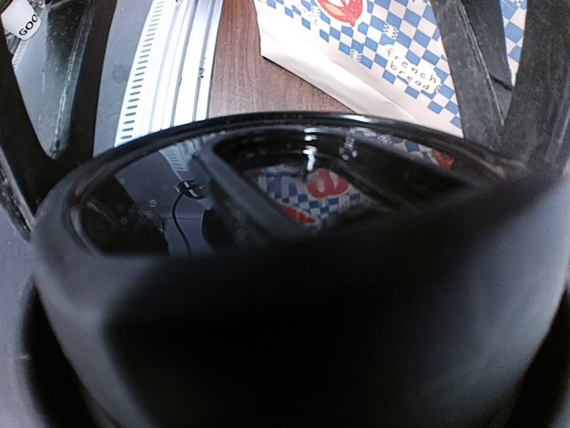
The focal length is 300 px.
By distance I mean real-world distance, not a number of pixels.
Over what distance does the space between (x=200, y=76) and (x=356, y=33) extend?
0.742 ft

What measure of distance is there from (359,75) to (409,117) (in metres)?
0.061

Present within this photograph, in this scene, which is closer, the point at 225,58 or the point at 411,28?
the point at 411,28

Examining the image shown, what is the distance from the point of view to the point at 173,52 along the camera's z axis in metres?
0.366

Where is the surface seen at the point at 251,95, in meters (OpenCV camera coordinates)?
(-0.046, -0.141, 0.348)

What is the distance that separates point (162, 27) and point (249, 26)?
0.141 m

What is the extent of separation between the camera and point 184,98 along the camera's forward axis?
13.84 inches

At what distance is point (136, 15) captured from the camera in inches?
15.20

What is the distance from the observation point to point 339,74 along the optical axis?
0.919 ft

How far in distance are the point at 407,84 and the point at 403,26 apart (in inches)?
2.26

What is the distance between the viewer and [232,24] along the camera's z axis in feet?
1.217

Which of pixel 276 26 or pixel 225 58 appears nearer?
pixel 276 26

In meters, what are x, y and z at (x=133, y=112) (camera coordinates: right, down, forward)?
(-0.208, -0.132, 0.351)

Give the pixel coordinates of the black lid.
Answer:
(294,295)

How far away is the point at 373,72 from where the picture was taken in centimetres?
24.1

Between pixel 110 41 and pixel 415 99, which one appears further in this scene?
pixel 110 41

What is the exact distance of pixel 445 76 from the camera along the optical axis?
0.613ft

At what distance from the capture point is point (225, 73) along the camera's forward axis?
1.166 ft
